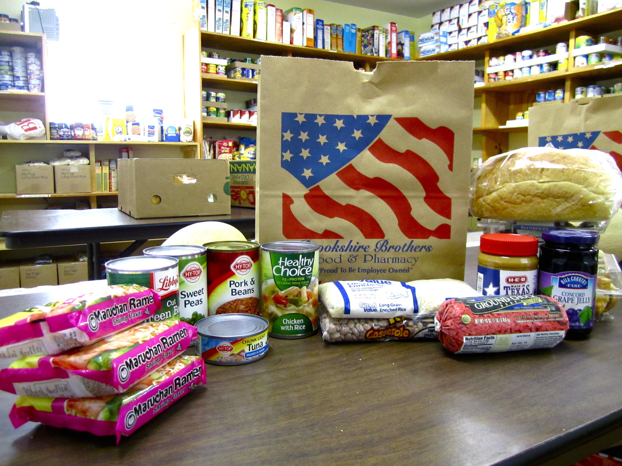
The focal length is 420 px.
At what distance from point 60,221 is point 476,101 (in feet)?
15.7

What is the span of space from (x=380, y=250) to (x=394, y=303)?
19 centimetres

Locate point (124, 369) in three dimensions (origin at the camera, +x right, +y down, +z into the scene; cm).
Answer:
(-19, 14, 42)

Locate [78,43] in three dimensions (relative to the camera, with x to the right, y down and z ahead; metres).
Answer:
(-2.14, -1.74, 3.89)

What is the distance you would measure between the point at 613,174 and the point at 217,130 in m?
4.20

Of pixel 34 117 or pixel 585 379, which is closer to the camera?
pixel 585 379

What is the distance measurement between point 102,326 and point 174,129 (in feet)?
12.8

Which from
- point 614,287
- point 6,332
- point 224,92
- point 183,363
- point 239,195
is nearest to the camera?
point 6,332

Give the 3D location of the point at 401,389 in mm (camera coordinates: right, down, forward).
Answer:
(114, 197, 531)

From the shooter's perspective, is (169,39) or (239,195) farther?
(169,39)

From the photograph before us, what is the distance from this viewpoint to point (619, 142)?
1211 millimetres

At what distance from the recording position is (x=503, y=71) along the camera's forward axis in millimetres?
4270

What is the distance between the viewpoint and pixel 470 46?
4.48 m

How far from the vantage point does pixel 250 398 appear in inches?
20.0

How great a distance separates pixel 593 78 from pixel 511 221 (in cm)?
385

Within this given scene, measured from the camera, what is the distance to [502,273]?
27.6 inches

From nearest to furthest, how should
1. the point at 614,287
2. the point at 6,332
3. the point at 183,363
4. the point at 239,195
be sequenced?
1. the point at 6,332
2. the point at 183,363
3. the point at 614,287
4. the point at 239,195

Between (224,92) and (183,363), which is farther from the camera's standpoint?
(224,92)

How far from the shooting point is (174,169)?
1925 millimetres

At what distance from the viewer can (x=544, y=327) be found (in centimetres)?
62

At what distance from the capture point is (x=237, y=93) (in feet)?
15.1

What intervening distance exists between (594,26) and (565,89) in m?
0.55

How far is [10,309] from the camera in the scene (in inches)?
30.7
